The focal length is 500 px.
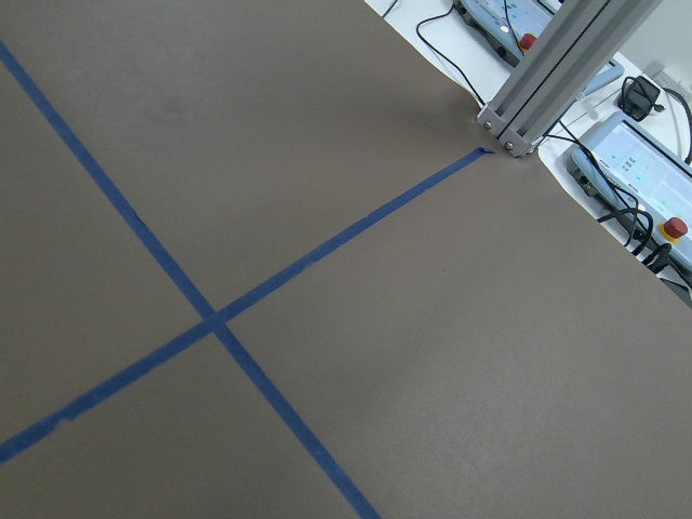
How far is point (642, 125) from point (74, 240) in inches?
37.88

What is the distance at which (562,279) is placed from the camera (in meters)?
0.47

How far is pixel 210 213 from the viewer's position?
1.244 ft

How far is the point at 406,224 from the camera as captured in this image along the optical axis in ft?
1.45

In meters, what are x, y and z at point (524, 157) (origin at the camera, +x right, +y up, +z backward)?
(0.195, 0.110, -0.549)

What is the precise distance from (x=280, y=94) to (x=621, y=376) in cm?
39.9

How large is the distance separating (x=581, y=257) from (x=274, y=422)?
1.143 ft

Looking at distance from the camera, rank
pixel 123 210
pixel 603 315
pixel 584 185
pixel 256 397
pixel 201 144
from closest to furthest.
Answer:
1. pixel 256 397
2. pixel 123 210
3. pixel 201 144
4. pixel 603 315
5. pixel 584 185

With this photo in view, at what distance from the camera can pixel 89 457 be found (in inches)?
10.65

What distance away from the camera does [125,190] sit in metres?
0.36

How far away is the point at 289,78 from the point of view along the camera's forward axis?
49.3 centimetres

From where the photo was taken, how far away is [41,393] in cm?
27.9

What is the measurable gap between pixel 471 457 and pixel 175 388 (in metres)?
0.20

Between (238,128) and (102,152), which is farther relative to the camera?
(238,128)

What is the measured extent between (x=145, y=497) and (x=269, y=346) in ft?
0.37

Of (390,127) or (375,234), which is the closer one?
(375,234)

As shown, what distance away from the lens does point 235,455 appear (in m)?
0.30

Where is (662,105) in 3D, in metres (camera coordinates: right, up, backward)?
(0.630, 0.305, -0.996)

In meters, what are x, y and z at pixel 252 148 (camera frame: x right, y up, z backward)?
(-0.081, 0.093, -0.428)

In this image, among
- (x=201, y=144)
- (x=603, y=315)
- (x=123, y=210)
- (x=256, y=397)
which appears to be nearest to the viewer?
(x=256, y=397)

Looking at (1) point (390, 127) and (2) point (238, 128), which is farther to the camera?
(1) point (390, 127)

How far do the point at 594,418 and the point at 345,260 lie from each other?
236mm

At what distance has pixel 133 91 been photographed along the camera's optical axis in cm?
41.8
